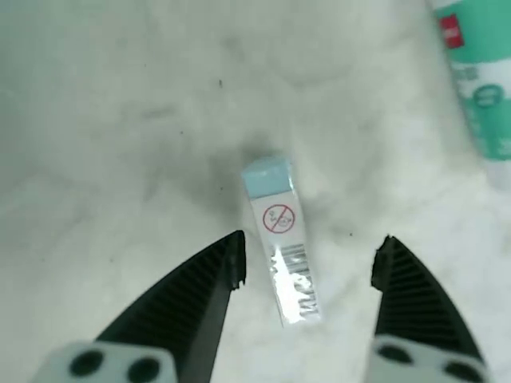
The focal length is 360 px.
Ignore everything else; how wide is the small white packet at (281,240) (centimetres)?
~1.4 centimetres

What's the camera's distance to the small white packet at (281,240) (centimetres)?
~11.8 centimetres

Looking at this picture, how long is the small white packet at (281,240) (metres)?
~0.060 metres

